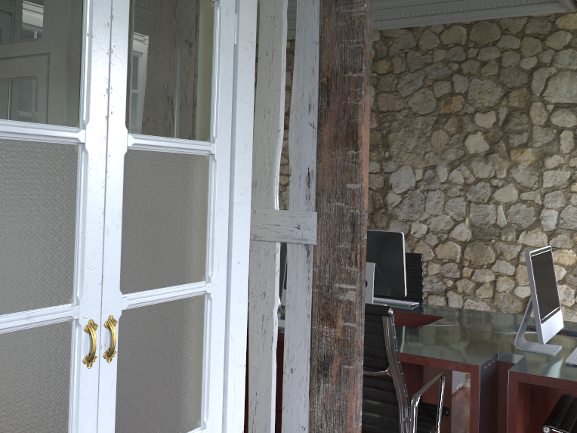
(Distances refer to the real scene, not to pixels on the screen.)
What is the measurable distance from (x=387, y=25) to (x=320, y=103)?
319 cm

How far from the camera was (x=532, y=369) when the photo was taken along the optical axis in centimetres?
286

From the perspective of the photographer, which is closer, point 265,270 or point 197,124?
point 197,124

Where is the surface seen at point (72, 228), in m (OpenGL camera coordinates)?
(-0.53, -0.03, -1.67)

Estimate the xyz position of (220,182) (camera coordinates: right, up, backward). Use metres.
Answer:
(-0.21, 0.11, -2.12)

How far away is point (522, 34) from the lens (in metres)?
4.78

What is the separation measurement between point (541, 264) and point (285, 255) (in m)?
1.59

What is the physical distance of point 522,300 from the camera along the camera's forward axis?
4853 mm

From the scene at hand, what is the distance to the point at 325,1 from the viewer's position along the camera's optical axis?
239 cm

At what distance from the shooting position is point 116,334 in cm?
179

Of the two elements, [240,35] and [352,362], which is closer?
[240,35]

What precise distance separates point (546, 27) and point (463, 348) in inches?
106

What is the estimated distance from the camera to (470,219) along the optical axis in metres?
5.04

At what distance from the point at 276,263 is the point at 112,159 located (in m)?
0.95

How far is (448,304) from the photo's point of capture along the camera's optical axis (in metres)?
5.14

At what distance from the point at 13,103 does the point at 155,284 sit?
2.14ft

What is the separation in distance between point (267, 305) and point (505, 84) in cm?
314

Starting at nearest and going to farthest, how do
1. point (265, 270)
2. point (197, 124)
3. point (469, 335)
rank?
point (197, 124), point (265, 270), point (469, 335)

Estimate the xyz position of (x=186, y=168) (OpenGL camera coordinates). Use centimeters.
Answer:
(-30, 14, -200)

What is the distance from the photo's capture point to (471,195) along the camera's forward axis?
198 inches

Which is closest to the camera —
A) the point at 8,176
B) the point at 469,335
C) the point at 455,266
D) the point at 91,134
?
the point at 8,176

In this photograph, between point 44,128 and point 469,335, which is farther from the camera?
point 469,335

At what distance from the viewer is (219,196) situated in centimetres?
212
